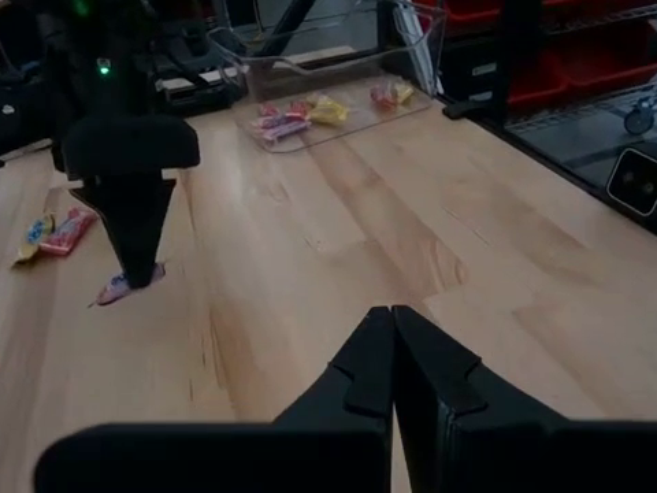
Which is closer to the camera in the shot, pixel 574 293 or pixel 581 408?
pixel 581 408

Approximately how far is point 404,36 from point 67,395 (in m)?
0.57

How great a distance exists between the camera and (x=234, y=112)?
59.4cm

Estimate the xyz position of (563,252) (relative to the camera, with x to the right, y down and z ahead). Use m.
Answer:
(0.178, 0.005, 0.328)

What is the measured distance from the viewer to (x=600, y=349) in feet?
0.85

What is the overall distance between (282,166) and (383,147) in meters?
0.11

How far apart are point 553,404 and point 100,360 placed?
0.912 feet

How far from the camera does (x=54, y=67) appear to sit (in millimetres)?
260

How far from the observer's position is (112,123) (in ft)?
0.72

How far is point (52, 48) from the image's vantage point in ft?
0.85

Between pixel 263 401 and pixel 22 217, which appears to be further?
pixel 22 217

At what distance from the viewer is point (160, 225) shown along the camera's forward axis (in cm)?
30.0

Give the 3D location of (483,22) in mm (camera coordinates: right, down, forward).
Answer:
(532, -766, 1494)

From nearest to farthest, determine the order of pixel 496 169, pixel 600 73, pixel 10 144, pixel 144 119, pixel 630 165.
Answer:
pixel 144 119 → pixel 10 144 → pixel 630 165 → pixel 496 169 → pixel 600 73

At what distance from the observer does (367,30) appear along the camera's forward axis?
690 millimetres

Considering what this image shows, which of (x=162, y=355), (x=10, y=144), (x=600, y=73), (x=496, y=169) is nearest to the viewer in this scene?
(x=10, y=144)

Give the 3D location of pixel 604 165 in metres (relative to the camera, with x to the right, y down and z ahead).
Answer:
(1.276, -0.377, 1.995)

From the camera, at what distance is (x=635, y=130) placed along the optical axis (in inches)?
86.65

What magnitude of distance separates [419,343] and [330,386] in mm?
23

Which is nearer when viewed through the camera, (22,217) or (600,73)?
(22,217)

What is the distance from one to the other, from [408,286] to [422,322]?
22.8 centimetres

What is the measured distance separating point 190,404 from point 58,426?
77 mm

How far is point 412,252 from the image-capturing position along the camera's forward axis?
1.133 feet
